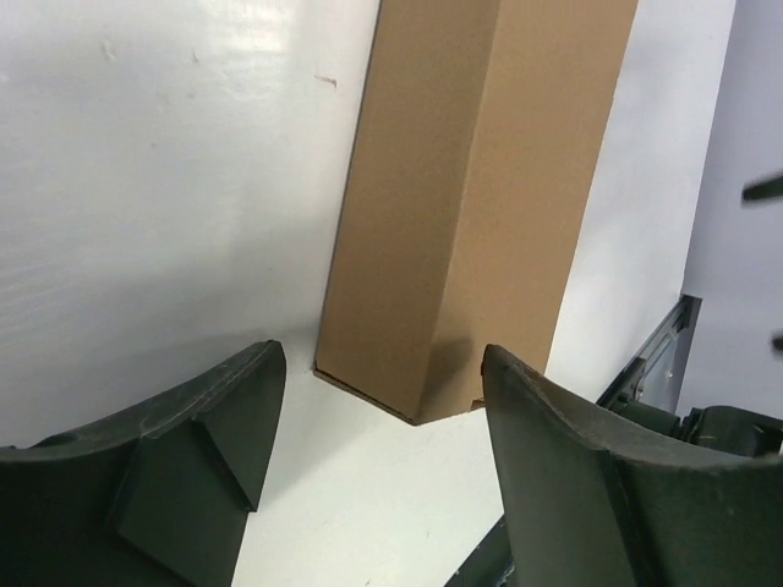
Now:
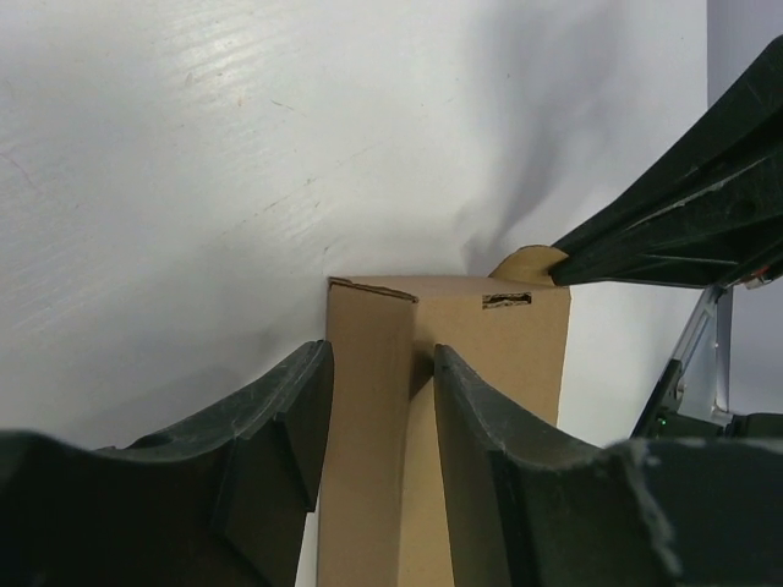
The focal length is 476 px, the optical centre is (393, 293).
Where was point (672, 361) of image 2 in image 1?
[637, 359]
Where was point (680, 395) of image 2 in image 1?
[640, 394]
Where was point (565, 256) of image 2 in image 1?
moved
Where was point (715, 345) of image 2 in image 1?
[669, 375]
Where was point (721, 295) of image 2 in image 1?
[685, 323]
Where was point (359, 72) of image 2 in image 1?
out of view
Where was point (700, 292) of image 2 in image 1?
[669, 310]
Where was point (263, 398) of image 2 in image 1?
on the gripper
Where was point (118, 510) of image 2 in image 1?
on the gripper
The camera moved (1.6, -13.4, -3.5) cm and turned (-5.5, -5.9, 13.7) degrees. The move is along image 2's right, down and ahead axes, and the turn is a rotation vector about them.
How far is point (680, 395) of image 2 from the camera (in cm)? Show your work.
Match in image 1: (640, 394)
Lens distortion: small
Corrected for the turn = (640, 394) rotated by (5.5, 5.9, -13.7) degrees = (715, 282)
Disparity in y = 282 − 395 = -113 px
Pixels from centre = 282 − 293 = -11 px
Depth = (focal length × move down − pixels from centre × move ahead) / disparity = (476 × (-13.4) − (-11) × (-3.5)) / (-113) = (-6378.4 − 38.5) / (-113) = -6416.9 / (-113) = 56.8 cm
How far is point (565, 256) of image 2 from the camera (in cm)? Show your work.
Match in image 1: it moved, so can't triangulate
Estimated depth ≈ 22.2 cm
